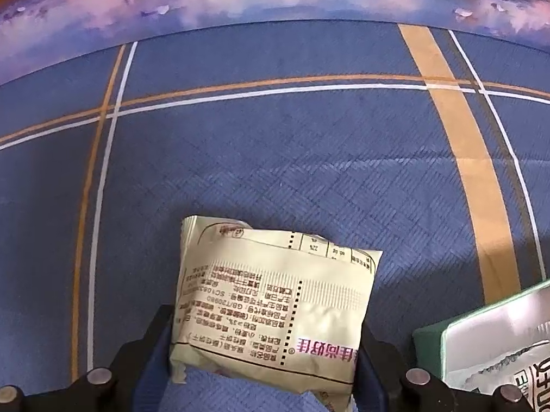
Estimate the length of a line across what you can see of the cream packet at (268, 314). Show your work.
Physical span ≈ 4.8 cm
Endpoints: (256, 381), (284, 231)
Apparent span = sqrt((284 - 256)^2 + (381 - 231)^2) = 153 px
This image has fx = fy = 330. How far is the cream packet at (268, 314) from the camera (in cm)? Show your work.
Distance = focal length * physical span / apparent span = 330 * 4.8 / 153 = 10.4 cm
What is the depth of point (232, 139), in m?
0.168
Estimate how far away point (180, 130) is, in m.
0.174
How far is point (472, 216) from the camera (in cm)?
14.3
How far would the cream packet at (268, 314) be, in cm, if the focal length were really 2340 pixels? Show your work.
Distance = focal length * physical span / apparent span = 2340 * 4.8 / 153 = 73.4 cm
